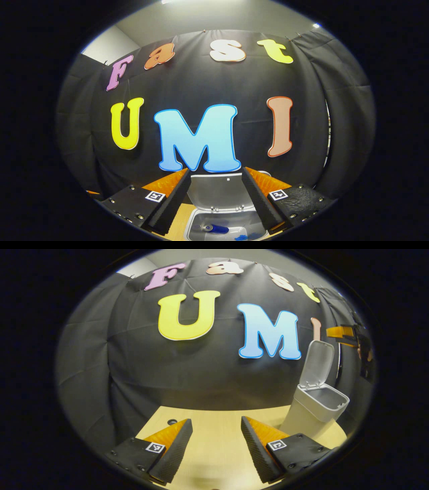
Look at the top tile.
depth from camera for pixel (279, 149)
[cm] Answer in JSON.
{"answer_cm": 40.3}
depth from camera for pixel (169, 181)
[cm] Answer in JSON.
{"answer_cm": 9.8}
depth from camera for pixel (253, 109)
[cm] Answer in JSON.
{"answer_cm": 40.1}
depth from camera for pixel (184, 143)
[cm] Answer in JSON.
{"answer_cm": 39.5}
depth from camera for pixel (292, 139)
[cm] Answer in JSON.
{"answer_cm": 40.8}
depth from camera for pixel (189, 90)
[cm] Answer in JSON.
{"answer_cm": 41.8}
